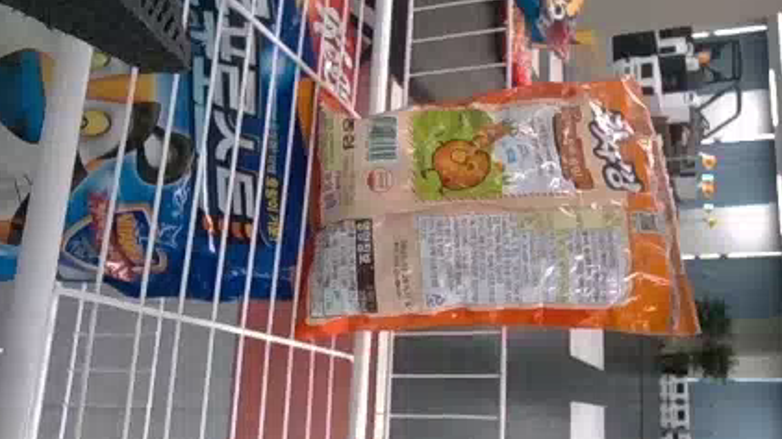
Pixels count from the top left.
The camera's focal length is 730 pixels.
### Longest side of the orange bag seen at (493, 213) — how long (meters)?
0.204 meters

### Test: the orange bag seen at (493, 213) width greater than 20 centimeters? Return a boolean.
False

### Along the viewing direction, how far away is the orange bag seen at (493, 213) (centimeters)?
40.3 centimeters

